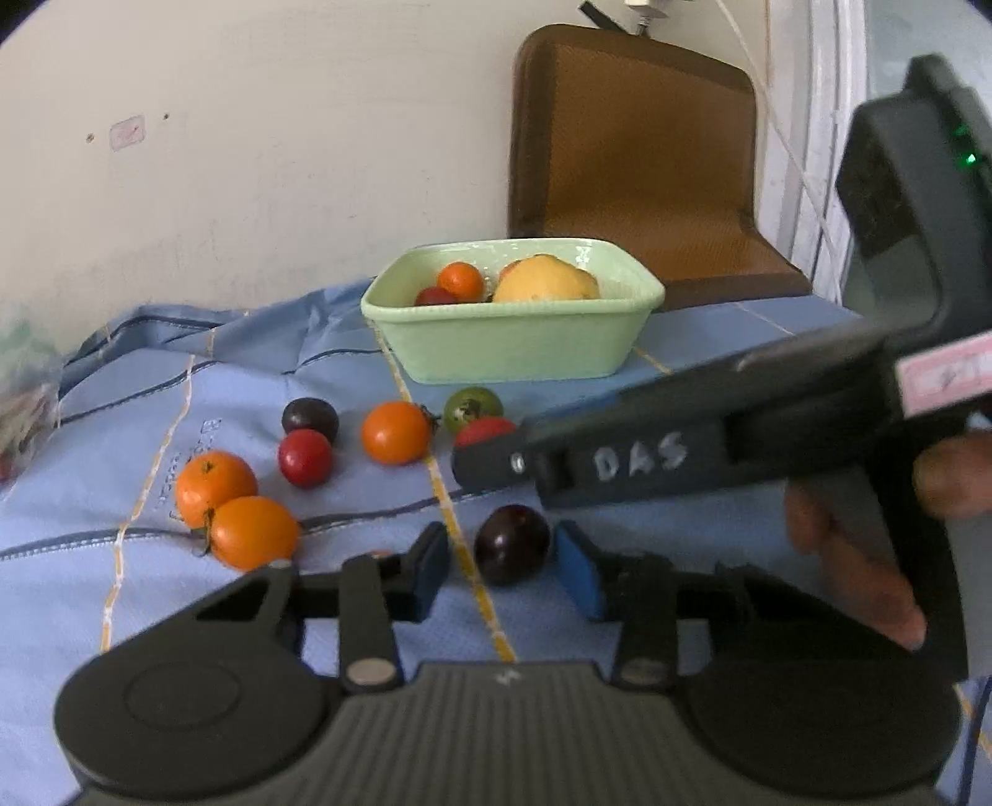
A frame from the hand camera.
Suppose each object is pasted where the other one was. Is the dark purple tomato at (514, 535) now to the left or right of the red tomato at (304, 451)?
Left.
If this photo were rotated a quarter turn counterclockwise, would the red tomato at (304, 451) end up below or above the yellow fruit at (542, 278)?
Below.
